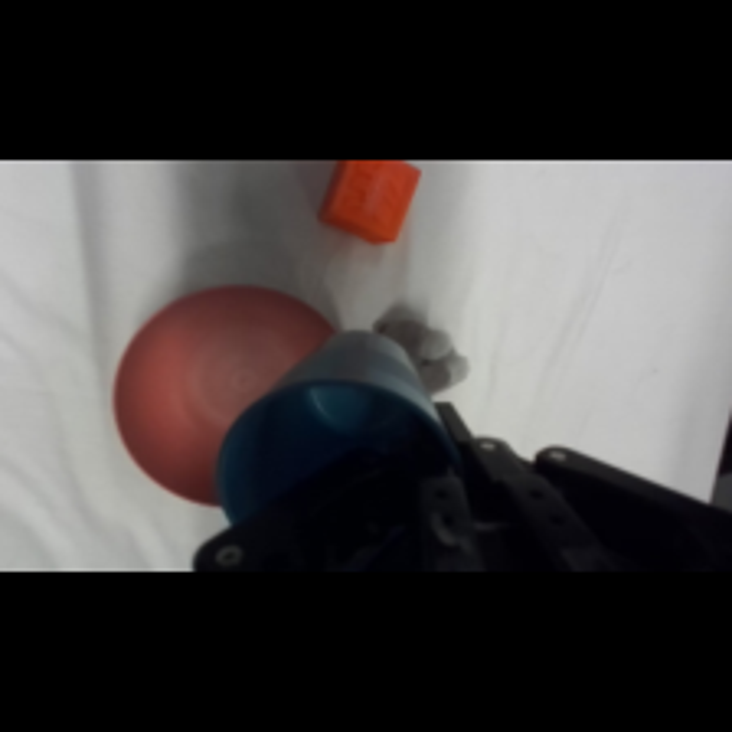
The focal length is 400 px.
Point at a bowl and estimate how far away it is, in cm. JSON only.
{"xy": [194, 390], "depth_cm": 33.4}
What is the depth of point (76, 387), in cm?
31.8
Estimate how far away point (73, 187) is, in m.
0.285
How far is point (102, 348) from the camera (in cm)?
31.6
